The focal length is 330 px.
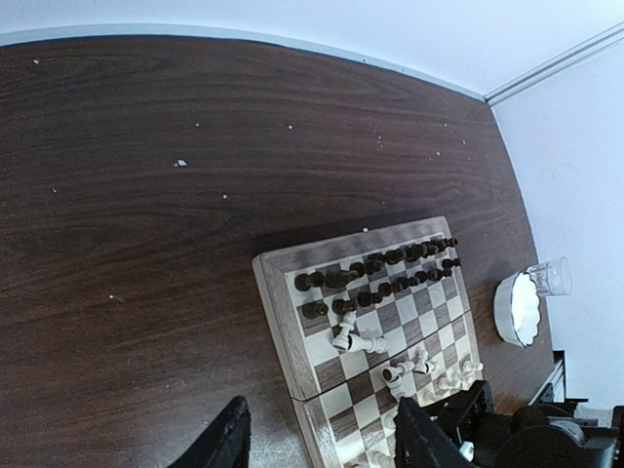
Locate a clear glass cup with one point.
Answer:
(553, 276)

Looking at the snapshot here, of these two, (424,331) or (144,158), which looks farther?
(424,331)

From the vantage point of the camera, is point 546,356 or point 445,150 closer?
point 445,150

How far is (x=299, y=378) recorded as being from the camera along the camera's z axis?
28.6cm

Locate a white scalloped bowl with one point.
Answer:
(516,308)

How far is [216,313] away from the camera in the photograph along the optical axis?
285 millimetres

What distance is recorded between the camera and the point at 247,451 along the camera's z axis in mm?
87

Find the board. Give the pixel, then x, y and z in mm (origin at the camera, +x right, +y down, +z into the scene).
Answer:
(278, 322), at (-39, 72, 293)

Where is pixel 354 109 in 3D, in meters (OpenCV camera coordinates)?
(0.047, -0.189, 0.437)

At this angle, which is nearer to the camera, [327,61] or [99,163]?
[99,163]

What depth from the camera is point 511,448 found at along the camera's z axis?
14.7 cm

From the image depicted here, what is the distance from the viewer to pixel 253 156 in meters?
0.34

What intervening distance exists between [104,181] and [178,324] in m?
0.15

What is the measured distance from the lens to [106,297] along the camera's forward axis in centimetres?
23.5

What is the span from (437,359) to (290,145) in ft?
1.05

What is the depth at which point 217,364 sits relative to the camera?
0.28m

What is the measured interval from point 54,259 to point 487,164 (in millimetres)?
733

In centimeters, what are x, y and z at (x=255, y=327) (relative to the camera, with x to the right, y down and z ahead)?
(-6.2, 8.0, 30.2)

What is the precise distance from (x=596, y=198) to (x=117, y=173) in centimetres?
89.2

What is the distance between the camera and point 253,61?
364 millimetres
